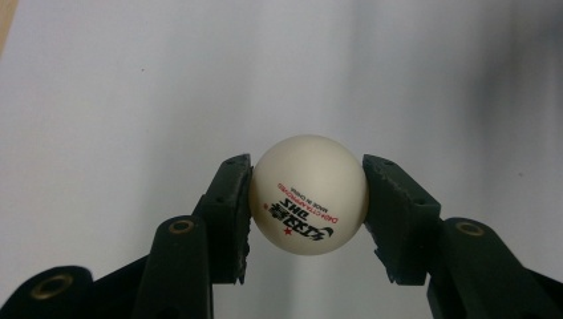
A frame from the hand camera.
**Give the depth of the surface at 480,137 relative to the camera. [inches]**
The depth is 7.0 in.

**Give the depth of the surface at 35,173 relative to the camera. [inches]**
The depth is 8.4 in.

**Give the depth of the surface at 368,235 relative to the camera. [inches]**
The depth is 6.9 in.

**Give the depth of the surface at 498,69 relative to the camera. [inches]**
The depth is 7.3 in.

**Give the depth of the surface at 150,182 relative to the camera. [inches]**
The depth is 7.9 in.

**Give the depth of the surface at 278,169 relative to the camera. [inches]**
The depth is 3.0 in.

